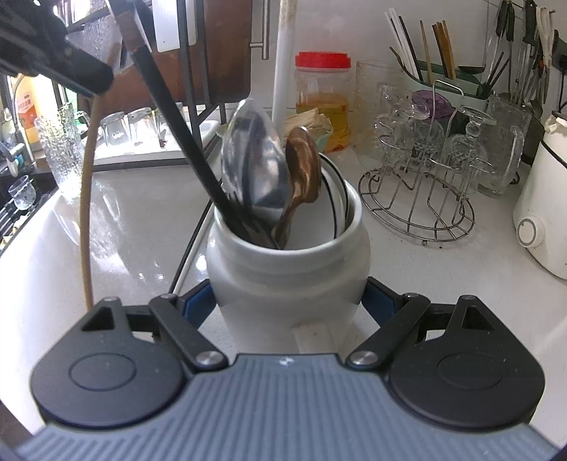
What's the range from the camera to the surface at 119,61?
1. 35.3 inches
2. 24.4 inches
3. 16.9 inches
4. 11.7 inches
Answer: 4. 11.7 inches
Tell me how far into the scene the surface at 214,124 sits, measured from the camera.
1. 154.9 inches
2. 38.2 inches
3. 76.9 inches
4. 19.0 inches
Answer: 4. 19.0 inches
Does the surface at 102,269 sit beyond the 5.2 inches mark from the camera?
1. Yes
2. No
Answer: 1. Yes
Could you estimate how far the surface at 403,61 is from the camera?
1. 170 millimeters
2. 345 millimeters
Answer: 2. 345 millimeters
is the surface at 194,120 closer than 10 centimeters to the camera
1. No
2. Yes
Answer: 1. No
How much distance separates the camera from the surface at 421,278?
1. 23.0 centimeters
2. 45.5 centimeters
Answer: 1. 23.0 centimeters
